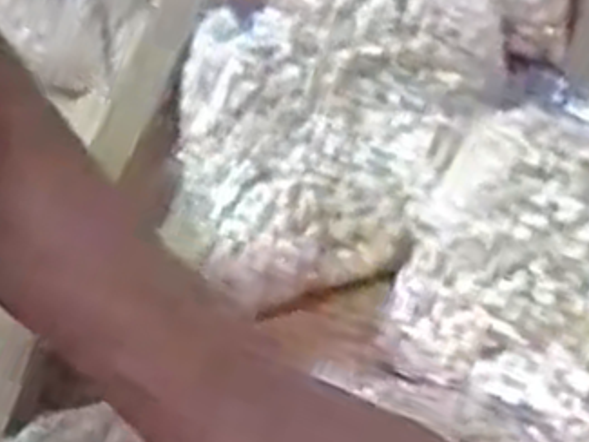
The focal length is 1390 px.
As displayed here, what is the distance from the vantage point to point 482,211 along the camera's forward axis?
0.604 metres

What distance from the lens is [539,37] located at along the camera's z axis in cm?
70.9

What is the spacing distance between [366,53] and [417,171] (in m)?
0.059

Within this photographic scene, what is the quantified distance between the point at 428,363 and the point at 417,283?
0.035 metres

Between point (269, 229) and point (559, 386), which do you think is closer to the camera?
point (559, 386)

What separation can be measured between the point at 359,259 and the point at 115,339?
211mm

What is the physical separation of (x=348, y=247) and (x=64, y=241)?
0.214 m

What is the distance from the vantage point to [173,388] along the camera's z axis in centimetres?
44.3

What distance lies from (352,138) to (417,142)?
3.0cm

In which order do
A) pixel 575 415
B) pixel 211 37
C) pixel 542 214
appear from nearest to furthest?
pixel 575 415 → pixel 542 214 → pixel 211 37

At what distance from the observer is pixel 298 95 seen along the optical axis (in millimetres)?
654

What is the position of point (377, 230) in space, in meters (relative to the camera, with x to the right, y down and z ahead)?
(0.038, 0.005, 0.638)

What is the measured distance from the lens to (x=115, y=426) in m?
0.534

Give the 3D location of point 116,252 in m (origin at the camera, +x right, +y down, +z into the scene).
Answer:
(-0.058, 0.010, 0.452)

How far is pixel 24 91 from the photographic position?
1.478ft

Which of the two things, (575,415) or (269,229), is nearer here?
(575,415)

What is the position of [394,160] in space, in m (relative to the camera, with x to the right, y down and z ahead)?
(0.046, -0.028, 0.645)

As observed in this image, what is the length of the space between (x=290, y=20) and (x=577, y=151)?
146 mm

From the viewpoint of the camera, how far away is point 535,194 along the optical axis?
0.603 meters

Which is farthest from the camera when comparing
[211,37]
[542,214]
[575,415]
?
[211,37]

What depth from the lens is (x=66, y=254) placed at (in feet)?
1.461

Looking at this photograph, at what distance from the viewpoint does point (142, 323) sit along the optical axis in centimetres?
44.8
